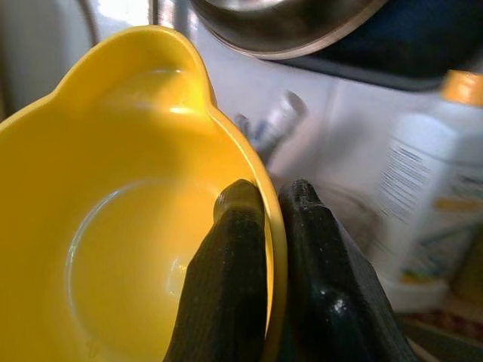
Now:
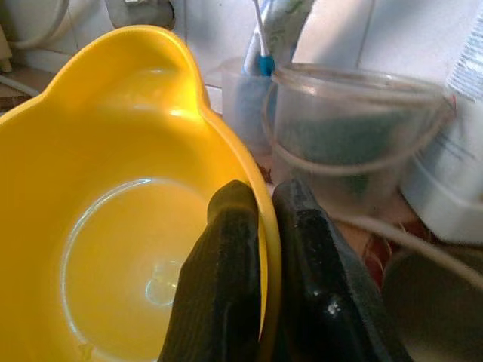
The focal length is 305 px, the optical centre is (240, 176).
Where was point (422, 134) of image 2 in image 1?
[360, 235]
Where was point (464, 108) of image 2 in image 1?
[384, 219]
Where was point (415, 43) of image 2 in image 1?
[351, 166]
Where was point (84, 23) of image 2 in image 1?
hidden
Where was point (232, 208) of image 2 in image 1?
on the gripper
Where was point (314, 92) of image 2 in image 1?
hidden
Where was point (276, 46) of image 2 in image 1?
hidden
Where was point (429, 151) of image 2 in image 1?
[366, 245]
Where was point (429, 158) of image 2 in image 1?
[366, 250]
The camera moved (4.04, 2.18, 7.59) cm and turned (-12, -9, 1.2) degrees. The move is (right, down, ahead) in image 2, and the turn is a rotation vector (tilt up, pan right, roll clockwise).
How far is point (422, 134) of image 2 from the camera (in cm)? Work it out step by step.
In image 1: (360, 235)
Lens distortion: small
Corrected for the turn = (360, 235) rotated by (12, 9, -1.2) degrees = (417, 169)
Parallax in y = 169 - 134 = 35 px
Pixels from centre = 169 - 176 = -7 px
Depth = (focal length × move down - pixels from centre × move ahead) / parallax = (305 × 2.18 - (-7) × 7.59) / 35 = (664.9 - (-53.13)) / 35 = 718.03 / 35 = 20.5 cm
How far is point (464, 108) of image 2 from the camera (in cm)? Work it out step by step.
In image 1: (384, 219)
Lens distortion: small
Corrected for the turn = (384, 219) rotated by (12, 9, -1.2) degrees = (447, 152)
Parallax in y = 152 - 108 = 44 px
Pixels from centre = 152 - 176 = -24 px
Depth = (focal length × move down - pixels from centre × move ahead) / parallax = (305 × 2.18 - (-24) × 7.59) / 44 = (664.9 - (-182.16)) / 44 = 847.06 / 44 = 19.3 cm
